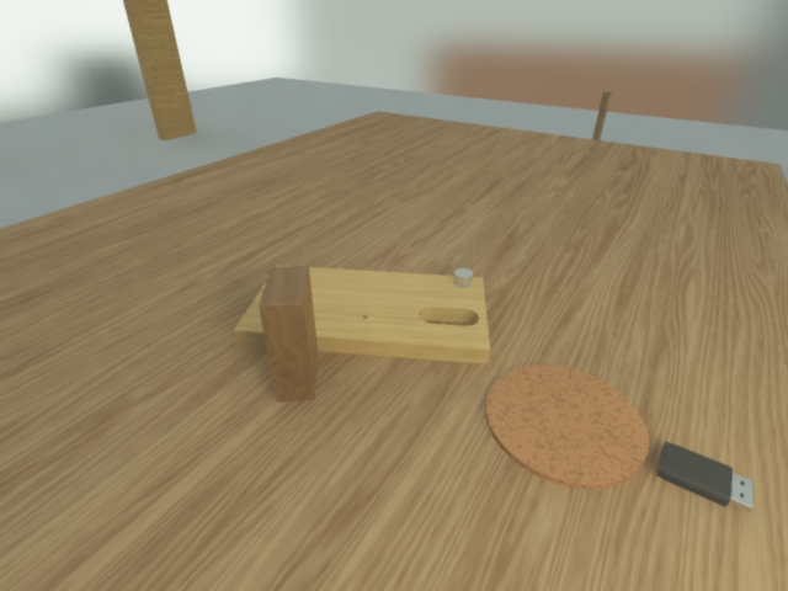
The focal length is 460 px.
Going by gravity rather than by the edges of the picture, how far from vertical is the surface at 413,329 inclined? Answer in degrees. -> 90°
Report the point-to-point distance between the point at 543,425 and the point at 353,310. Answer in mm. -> 167 mm
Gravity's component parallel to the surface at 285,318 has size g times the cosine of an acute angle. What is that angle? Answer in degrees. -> 0°
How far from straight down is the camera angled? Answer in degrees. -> 57°
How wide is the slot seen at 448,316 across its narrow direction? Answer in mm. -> 24 mm
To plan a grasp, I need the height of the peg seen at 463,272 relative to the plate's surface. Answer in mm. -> 11 mm
